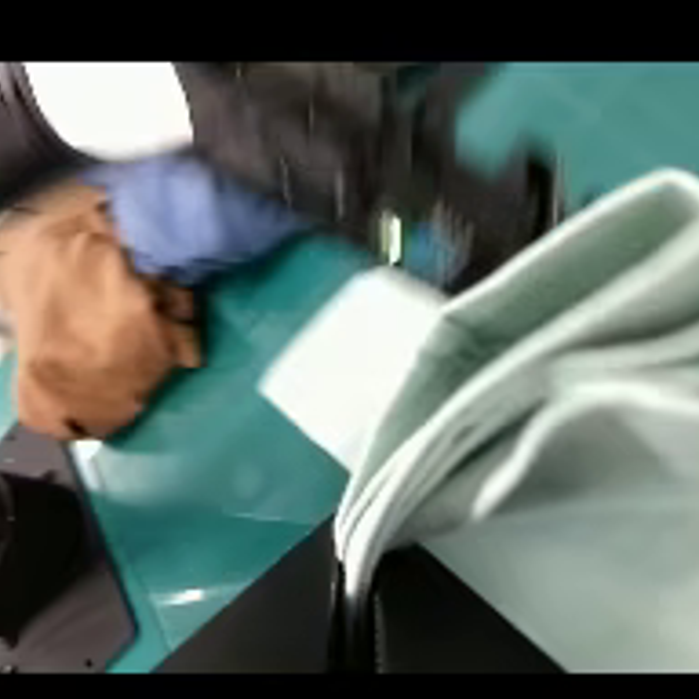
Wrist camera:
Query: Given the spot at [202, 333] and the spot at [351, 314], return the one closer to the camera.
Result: the spot at [351, 314]
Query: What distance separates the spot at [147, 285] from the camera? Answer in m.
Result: 0.625 meters
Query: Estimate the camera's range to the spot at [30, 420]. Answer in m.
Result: 0.673 meters
